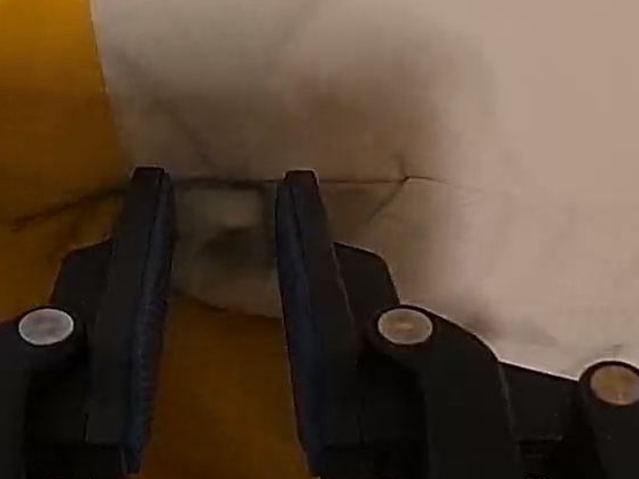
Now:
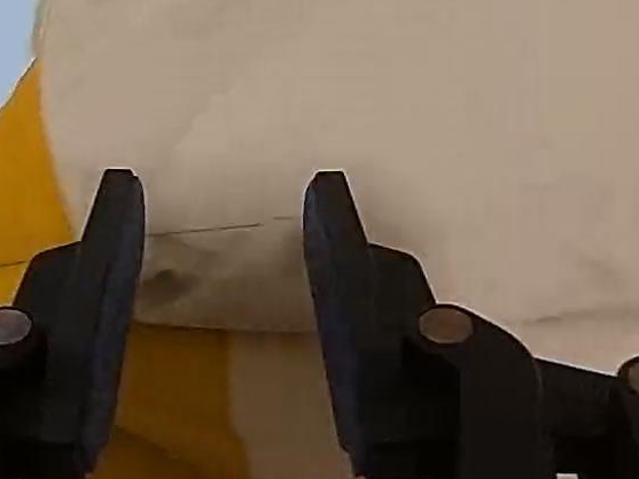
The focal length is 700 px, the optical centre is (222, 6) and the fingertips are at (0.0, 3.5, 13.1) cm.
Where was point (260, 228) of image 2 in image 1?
[382, 185]
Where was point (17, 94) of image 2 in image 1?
out of view
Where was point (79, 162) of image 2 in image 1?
[135, 51]
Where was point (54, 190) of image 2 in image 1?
[97, 87]
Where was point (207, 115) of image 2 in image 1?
out of view
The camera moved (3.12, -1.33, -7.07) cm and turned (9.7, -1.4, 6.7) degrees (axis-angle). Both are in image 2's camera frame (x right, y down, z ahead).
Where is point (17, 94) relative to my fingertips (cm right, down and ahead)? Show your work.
In image 1: out of view, so can't triangulate
Depth by eye ≈ 19.9 cm
Right of the camera ≈ -6.0 cm
Down from the camera ≈ 2.6 cm
From the fingertips = (right, down, depth) − fingertips = (-6.0, 2.6, 19.9) − (0.0, 3.5, 13.1) = (-6.0, -0.9, 6.8) cm
Between the fingers? no
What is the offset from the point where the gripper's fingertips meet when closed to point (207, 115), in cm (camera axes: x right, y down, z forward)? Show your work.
In image 1: out of view, so can't triangulate
Depth by eye ≈ 19.2 cm
Right of the camera = (x − centre x) × depth ÷ focal length = (207 − 222) × 19.2 ÷ 700 = -0.4 cm
Down from the camera = (y − centre y) × depth ÷ focal length = (115 − 6) × 19.2 ÷ 700 = 3.0 cm
From the fingertips = (right, down, depth) − fingertips = (-0.4, 3.0, 19.2) − (0.0, 3.5, 13.1) = (-0.4, -0.5, 6.1) cm
Between the fingers? no
